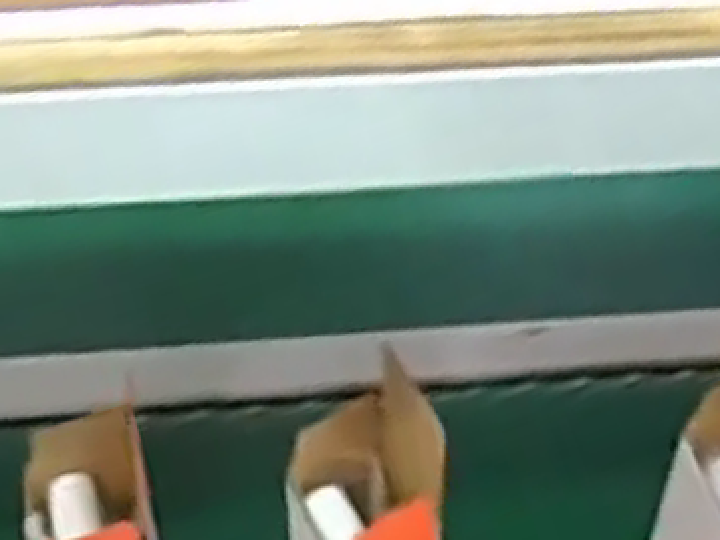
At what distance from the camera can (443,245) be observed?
1380 millimetres

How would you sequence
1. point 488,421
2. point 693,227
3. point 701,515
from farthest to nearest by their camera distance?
point 693,227 → point 488,421 → point 701,515

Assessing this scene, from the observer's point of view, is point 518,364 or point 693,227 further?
point 693,227

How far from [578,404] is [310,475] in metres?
0.325

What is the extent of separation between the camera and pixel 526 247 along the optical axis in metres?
1.349

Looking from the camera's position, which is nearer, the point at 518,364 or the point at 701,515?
the point at 701,515

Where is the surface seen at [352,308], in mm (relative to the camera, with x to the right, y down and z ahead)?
(-6, 37, 1429)

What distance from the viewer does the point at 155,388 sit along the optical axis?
3.232ft

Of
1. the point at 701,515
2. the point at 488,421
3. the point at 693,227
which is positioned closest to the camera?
the point at 701,515

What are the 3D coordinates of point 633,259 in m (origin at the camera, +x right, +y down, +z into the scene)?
(0.252, -0.010, 1.320)

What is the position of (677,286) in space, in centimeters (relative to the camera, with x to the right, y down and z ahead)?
(29.3, 1.6, 131.9)

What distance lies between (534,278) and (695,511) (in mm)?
638

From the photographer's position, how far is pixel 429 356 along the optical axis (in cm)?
98.0

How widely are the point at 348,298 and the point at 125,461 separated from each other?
693mm

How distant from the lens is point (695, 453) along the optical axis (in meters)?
0.725

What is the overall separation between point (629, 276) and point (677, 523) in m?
0.599

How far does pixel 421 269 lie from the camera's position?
1.395 meters

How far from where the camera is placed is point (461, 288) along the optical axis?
1386mm

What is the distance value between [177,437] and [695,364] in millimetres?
353

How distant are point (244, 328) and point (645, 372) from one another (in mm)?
550

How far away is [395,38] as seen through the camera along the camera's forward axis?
0.372 metres

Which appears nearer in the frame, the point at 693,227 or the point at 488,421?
the point at 488,421

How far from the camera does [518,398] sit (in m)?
0.995
